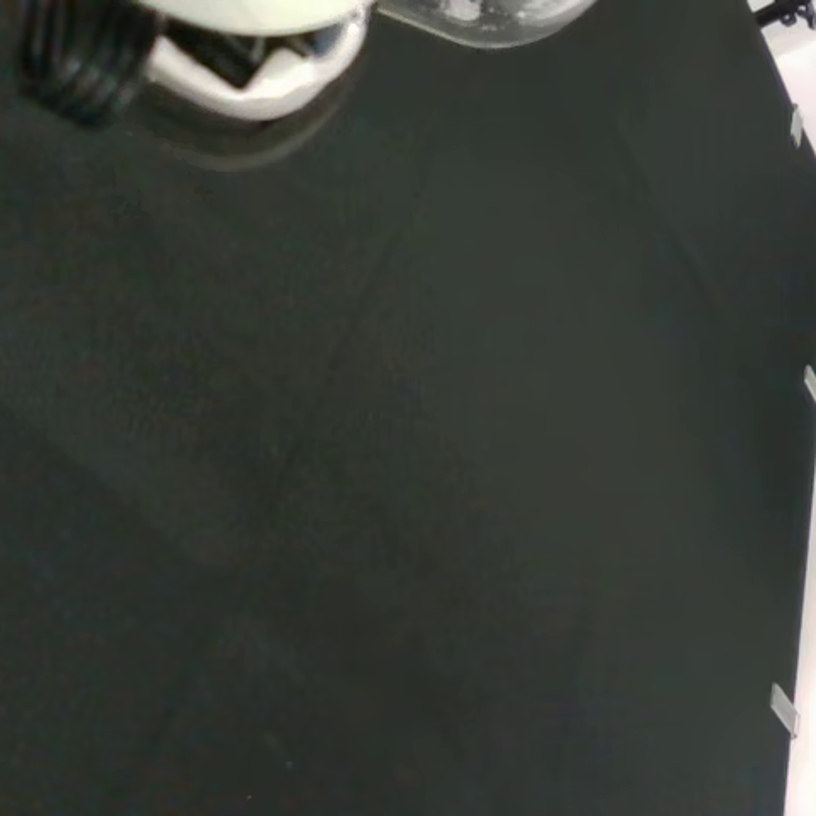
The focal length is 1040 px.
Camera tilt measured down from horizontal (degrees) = 38 degrees
